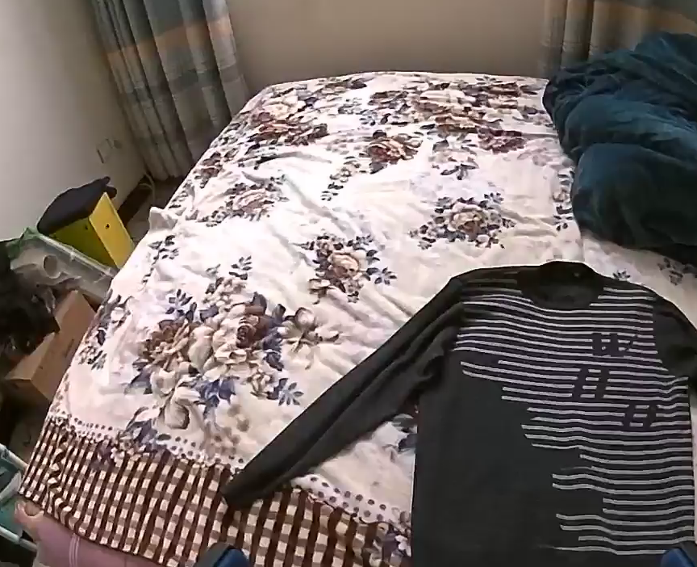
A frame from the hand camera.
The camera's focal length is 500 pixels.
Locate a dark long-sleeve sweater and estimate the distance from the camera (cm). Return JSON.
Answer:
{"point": [530, 449], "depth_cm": 66.1}
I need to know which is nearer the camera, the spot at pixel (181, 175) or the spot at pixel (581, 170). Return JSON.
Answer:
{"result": "spot at pixel (581, 170)"}
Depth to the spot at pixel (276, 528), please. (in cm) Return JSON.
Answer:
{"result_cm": 63.9}
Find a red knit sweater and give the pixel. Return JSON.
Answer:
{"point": null}
